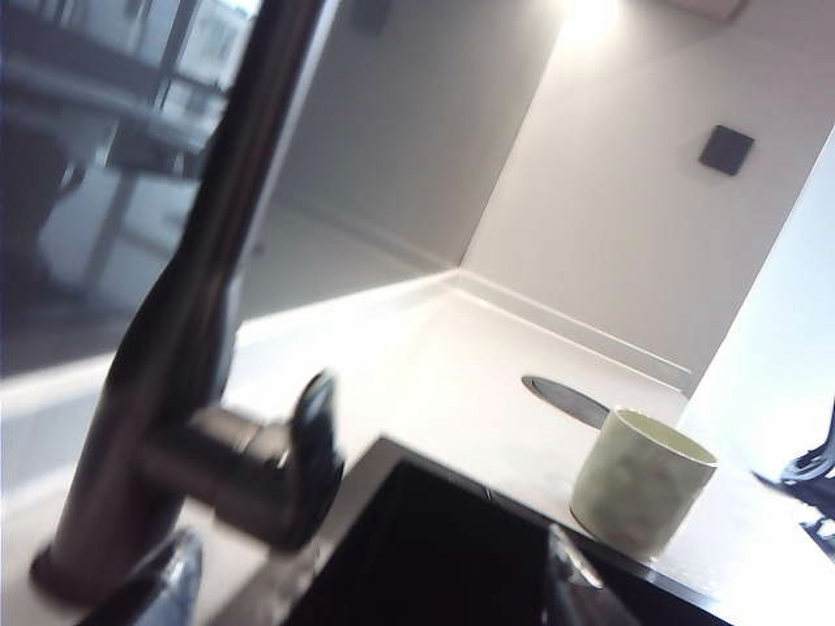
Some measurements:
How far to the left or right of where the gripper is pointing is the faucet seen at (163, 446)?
83 mm left.
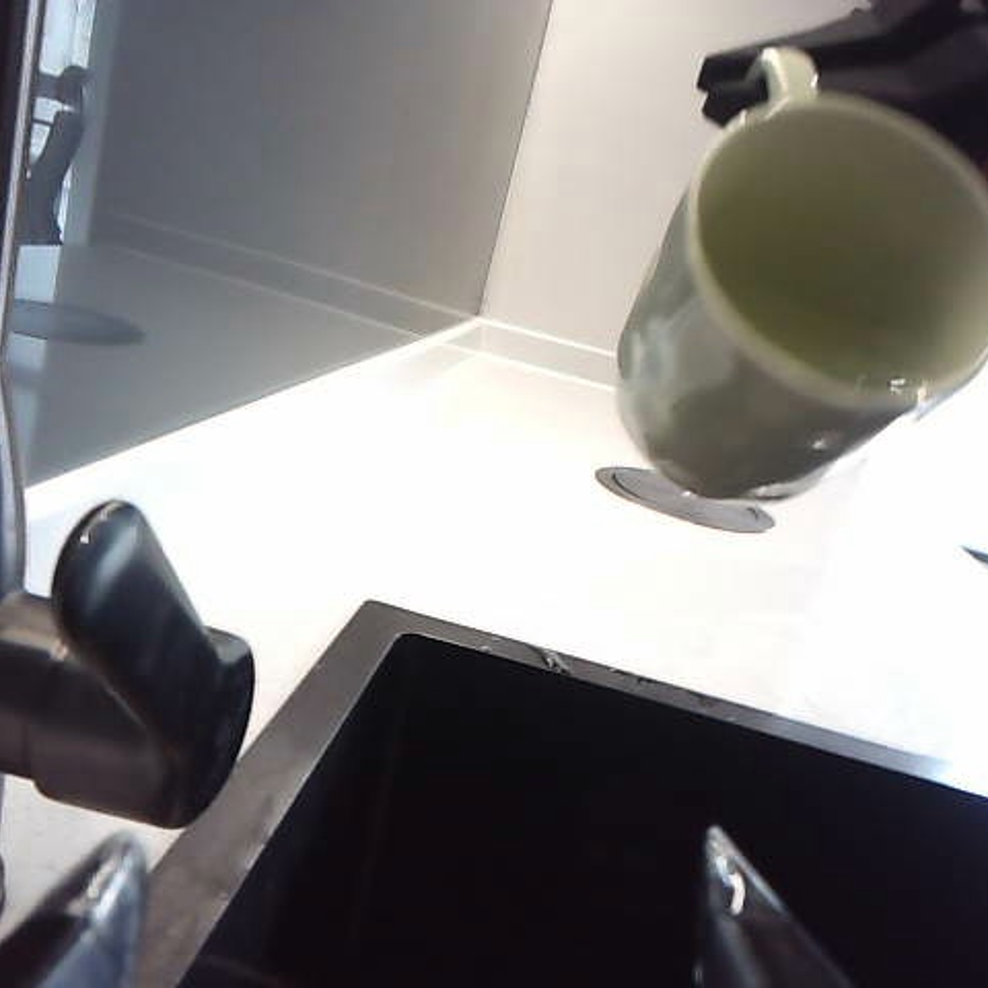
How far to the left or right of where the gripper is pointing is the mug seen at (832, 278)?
110 mm right.
